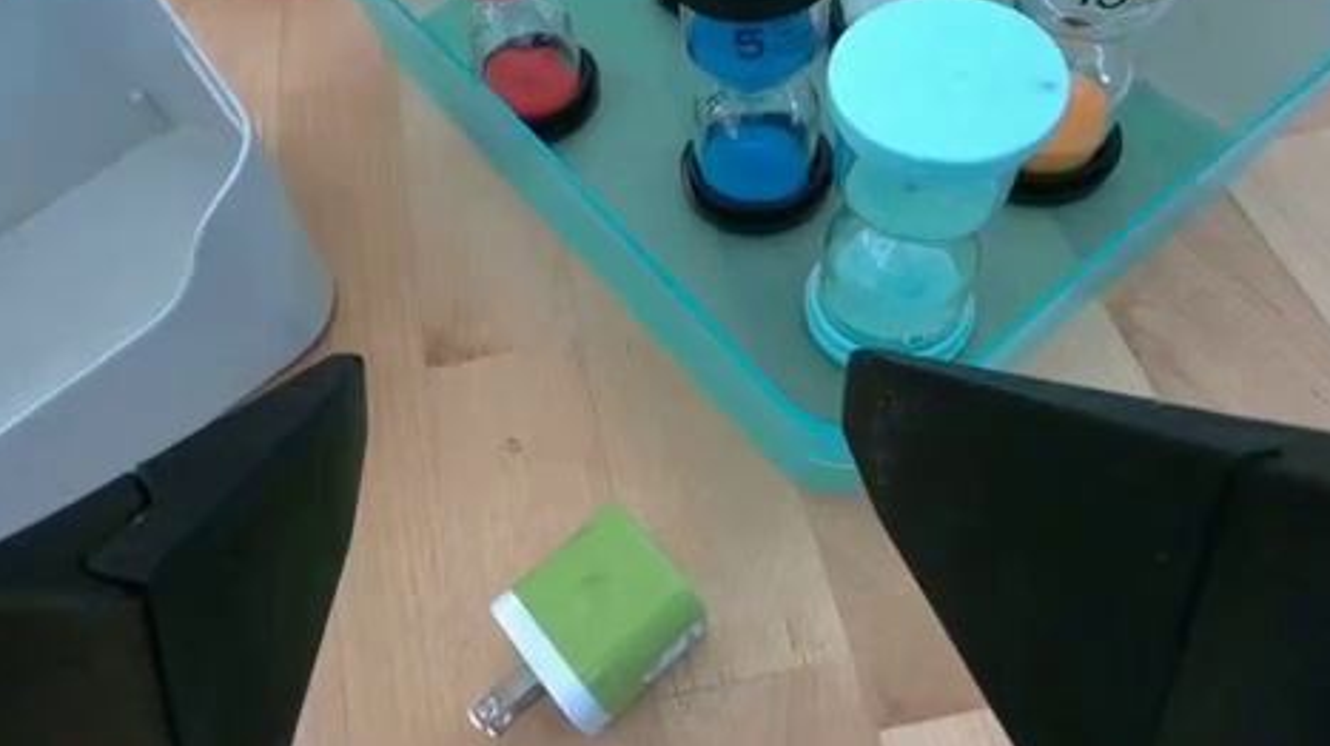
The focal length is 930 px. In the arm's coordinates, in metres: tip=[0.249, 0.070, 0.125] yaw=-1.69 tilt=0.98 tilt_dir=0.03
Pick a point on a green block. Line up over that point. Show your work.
Green block: pixel (593, 619)
Where the gripper would land: (695, 612)
Error right in the picture ≈ -0.022 m
Error up in the picture ≈ -0.002 m
Picture right, in the arm's axes = (cos(yaw), sin(yaw)) = (cos(-1.69), sin(-1.69)) = (-0.119, -0.993)
Picture up, in the arm's axes = (-sin(yaw), cos(yaw)) = (0.993, -0.119)
Move = error right × picture right + error up × picture up = -0.022 × (-0.119, -0.993) + (-0.002) × (0.993, -0.119) = (0.001, 0.022) m
Goal = tip + move = (0.249, 0.070) + (0.001, 0.022) = (0.250, 0.092) m
Distance to move = √(0.001² + 0.022²) = 0.022 m
Lined up to begin with (within 0.02 m)? 0.022 ≥ 0.02, so no
